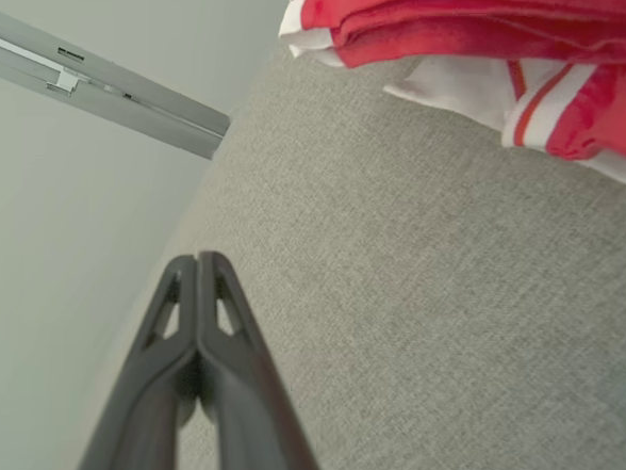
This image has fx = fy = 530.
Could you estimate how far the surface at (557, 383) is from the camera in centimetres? 15.7 cm.
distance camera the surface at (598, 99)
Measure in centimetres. 15.0 cm.
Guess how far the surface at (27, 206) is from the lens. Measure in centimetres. 70.0 cm.
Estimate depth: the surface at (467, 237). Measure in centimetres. 19.2 cm.
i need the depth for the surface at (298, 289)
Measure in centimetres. 25.5 cm.
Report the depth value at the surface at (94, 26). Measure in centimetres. 63.6 cm.
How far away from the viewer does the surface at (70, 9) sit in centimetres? 61.4 cm.
